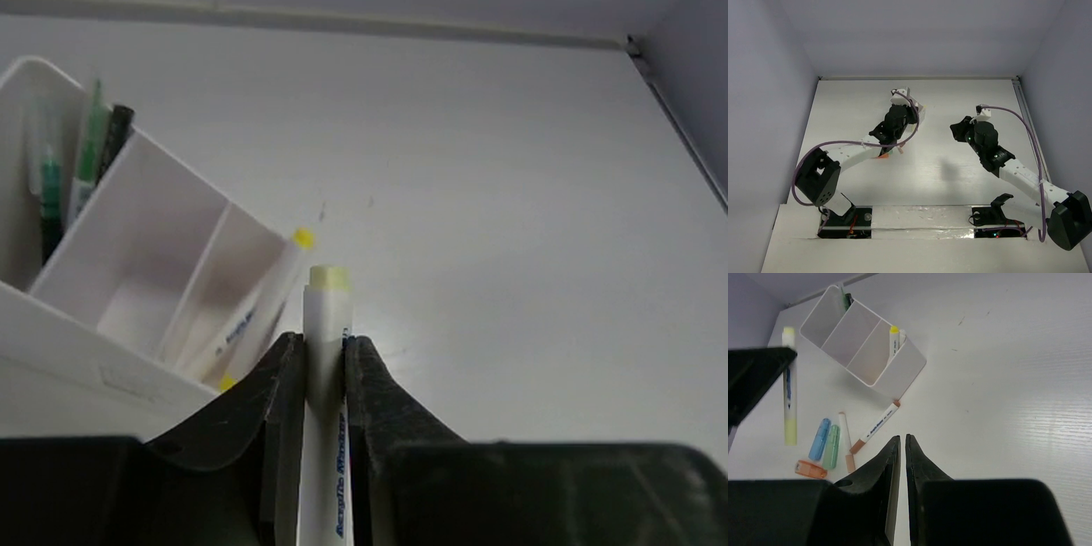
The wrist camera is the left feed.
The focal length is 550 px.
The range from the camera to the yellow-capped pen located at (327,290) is 14.3 centimeters.
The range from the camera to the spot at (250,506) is 6.5 centimeters.
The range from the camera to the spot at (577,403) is 40.9 centimeters.
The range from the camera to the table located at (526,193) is 49.5 centimeters.
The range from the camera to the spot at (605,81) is 63.3 centimeters.
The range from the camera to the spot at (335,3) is 53.0 centimeters.
